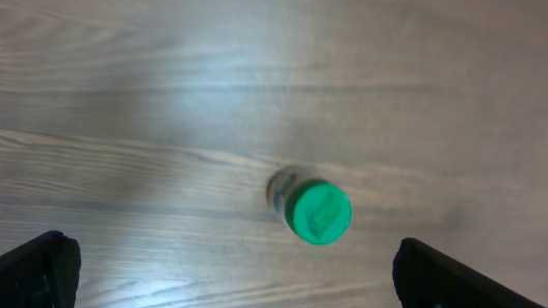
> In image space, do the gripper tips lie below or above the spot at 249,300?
above
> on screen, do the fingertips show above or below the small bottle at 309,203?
below
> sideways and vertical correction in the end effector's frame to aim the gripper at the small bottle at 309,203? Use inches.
3.0 in right and 5.6 in down
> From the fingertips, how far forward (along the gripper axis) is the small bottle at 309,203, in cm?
20.6 cm
